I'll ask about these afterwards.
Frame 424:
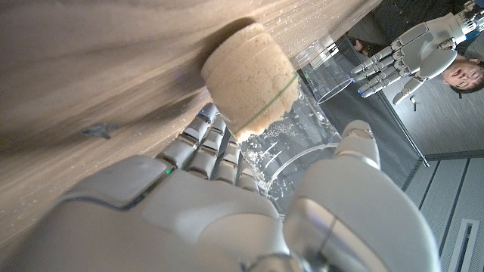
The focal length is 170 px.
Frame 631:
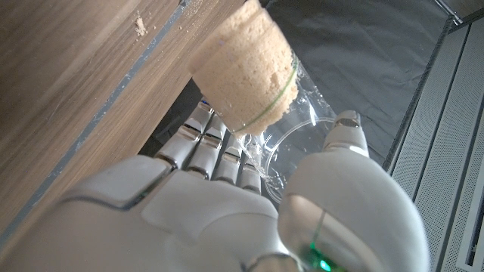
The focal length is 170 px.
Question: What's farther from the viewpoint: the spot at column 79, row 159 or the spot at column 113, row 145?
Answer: The spot at column 113, row 145.

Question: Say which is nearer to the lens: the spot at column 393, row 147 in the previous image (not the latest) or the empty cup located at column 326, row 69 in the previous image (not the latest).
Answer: The empty cup located at column 326, row 69 in the previous image (not the latest).

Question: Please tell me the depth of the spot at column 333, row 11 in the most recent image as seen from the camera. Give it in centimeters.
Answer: 69.3 cm.

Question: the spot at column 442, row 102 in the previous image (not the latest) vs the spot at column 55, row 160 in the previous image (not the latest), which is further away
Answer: The spot at column 442, row 102 in the previous image (not the latest).

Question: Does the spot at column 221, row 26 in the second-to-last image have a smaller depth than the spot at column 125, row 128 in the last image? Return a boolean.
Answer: True

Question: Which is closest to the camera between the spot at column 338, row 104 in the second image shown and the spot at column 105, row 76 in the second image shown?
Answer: The spot at column 105, row 76 in the second image shown.

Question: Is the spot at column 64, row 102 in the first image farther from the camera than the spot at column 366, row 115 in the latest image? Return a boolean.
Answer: False

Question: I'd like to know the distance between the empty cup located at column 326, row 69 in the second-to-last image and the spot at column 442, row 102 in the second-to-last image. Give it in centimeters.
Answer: 202.9 cm.

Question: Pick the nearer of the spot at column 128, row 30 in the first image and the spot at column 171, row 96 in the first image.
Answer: The spot at column 128, row 30 in the first image.

